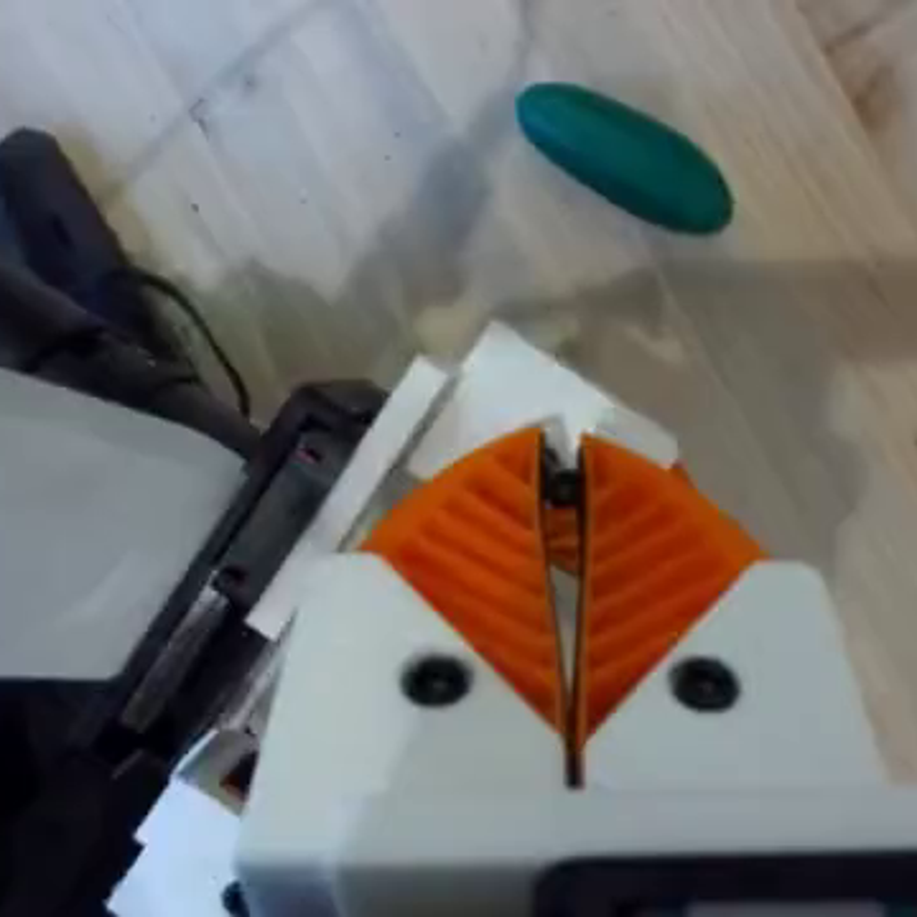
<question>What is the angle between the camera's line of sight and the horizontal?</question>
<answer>73°</answer>
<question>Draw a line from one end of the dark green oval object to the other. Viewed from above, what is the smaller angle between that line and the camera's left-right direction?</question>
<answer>26°</answer>
